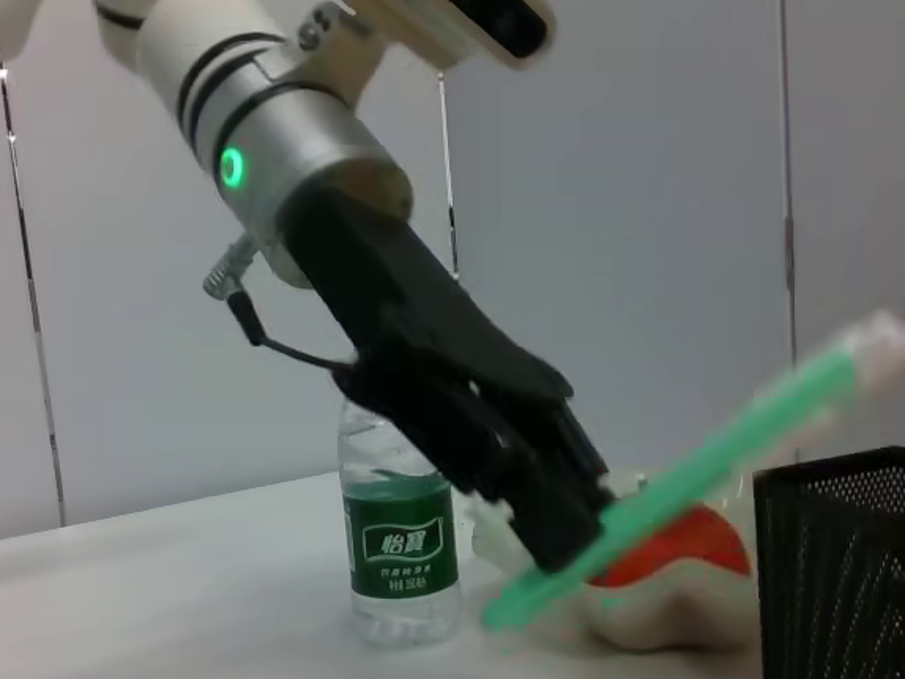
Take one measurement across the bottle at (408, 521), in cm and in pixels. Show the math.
Actual span ≈ 5.7 cm
Endpoints: (346, 527), (453, 517)
Apparent span = √((453 − 346)² + (527 − 517)²) = 107 px
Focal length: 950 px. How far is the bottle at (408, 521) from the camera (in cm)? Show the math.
Depth = focal length × actual span ÷ apparent span = 950 × 5.7 ÷ 107 = 50.6 cm
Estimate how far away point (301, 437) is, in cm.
94.5
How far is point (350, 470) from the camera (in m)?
0.506
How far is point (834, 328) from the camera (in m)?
0.619
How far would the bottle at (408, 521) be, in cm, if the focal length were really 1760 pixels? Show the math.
Depth = focal length × actual span ÷ apparent span = 1760 × 5.7 ÷ 107 = 93.8 cm
